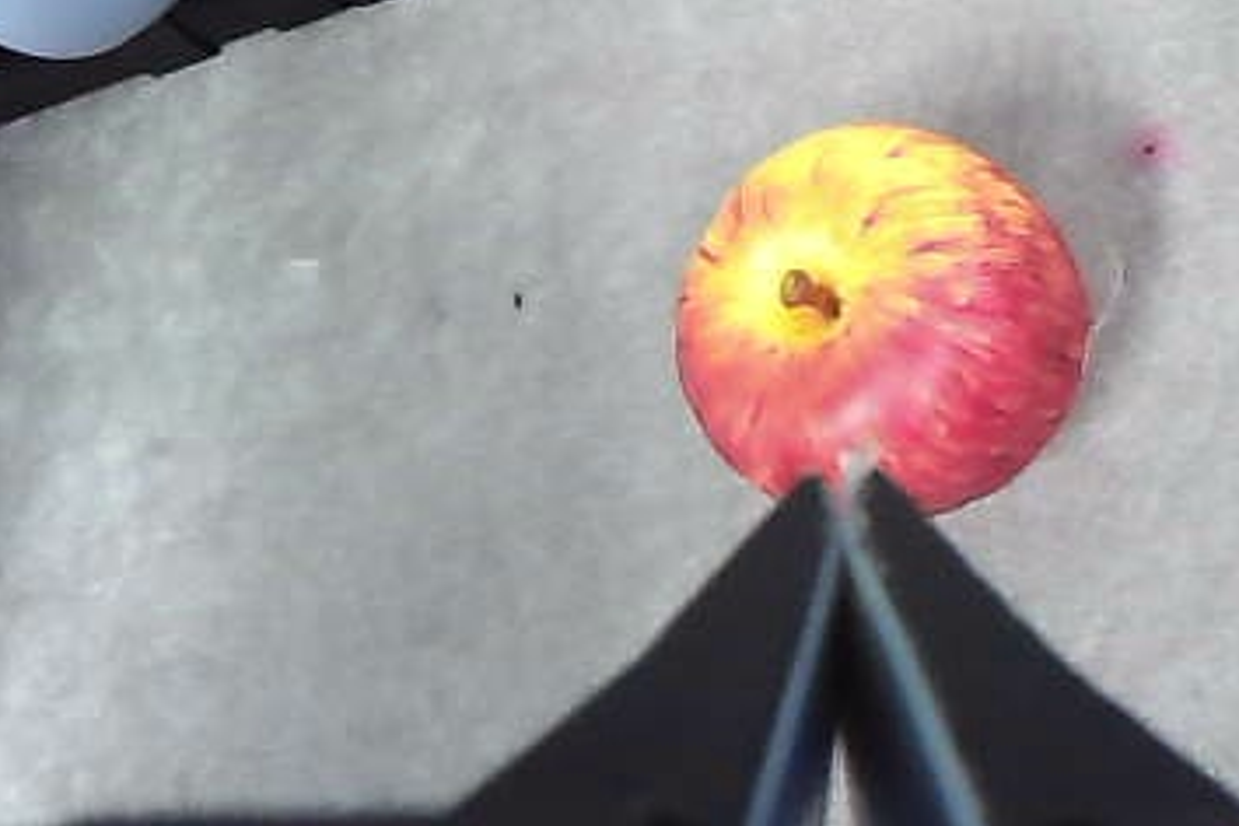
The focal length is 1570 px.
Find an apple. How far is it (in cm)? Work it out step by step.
Position in the image: (880, 309)
Endpoints: (679, 295), (1090, 333)
Size in the image = sqrt((1090 - 679)^2 + (333 - 295)^2) = 413 px
Physical size: about 7.7 cm
Depth = focal length * physical size / size in the image = 1570 * 7.7 / 413 = 29.3 cm
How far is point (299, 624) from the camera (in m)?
0.392
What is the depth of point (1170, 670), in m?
0.299
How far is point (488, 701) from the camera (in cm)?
36.3
